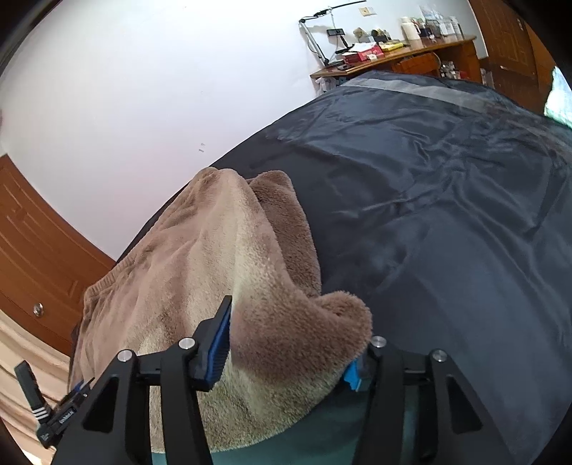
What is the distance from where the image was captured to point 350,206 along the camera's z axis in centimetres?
17.1

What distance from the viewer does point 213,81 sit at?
1.057 m

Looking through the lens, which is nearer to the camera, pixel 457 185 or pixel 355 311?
pixel 355 311

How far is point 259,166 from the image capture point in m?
0.306

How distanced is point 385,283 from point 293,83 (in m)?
1.579

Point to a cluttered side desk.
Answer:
[397, 57]

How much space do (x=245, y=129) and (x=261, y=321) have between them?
4.927 ft

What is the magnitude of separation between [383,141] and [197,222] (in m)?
0.228

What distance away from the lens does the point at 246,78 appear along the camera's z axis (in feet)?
3.649

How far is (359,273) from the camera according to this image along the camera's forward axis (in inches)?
5.30

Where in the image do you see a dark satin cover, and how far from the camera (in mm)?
(447, 200), 125 mm

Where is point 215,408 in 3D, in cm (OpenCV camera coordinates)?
(-3.8, 9.4, 9.4)

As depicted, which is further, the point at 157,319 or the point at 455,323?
the point at 157,319

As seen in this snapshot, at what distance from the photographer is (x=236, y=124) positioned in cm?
128.7

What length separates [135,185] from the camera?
1264 mm

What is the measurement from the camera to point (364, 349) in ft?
0.246

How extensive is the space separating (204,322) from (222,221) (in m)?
0.102

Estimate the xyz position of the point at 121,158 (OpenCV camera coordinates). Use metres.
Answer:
(-1.107, -0.580, 1.113)

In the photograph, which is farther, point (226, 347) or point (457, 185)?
point (457, 185)
